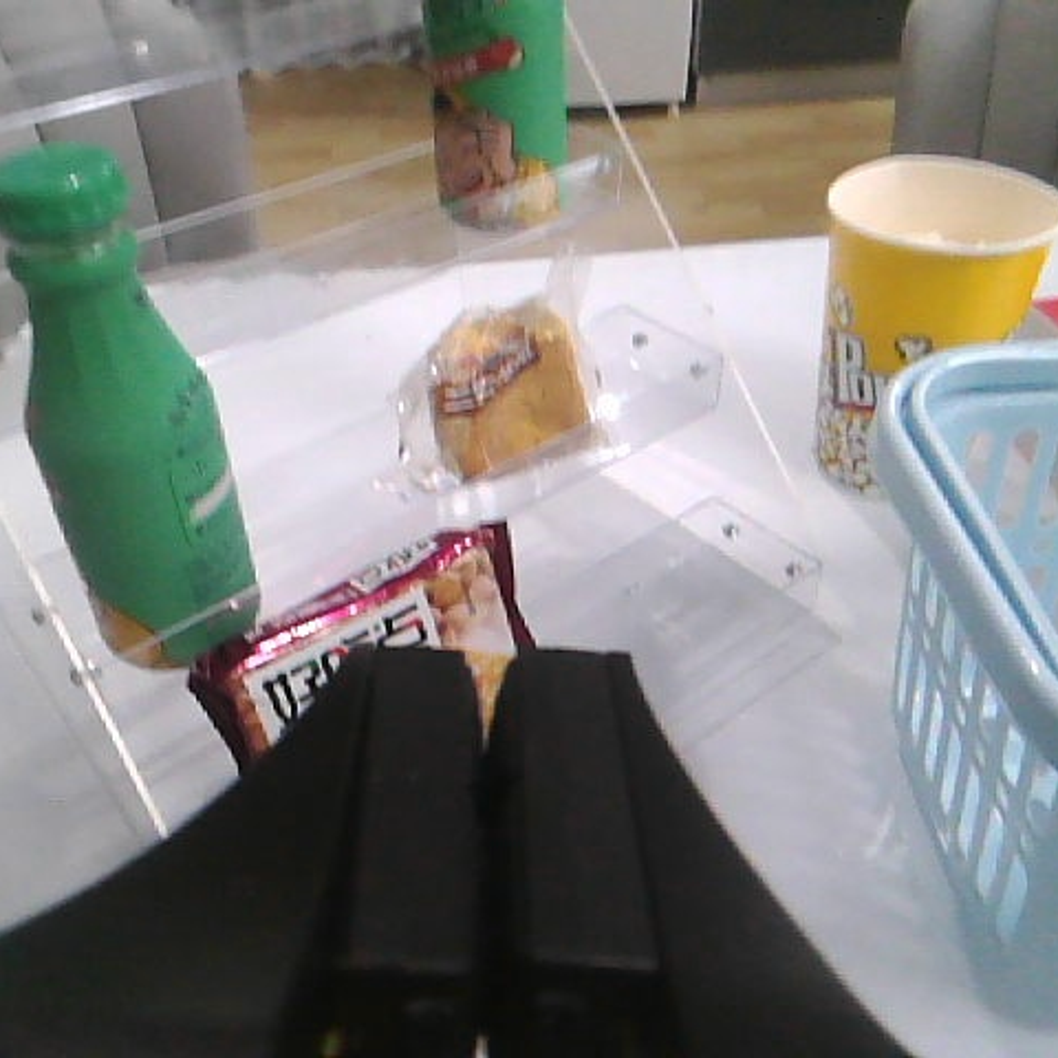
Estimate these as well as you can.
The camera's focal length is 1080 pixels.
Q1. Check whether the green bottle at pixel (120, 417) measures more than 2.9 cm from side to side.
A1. Yes.

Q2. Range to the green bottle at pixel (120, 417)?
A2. Around 14.4 in.

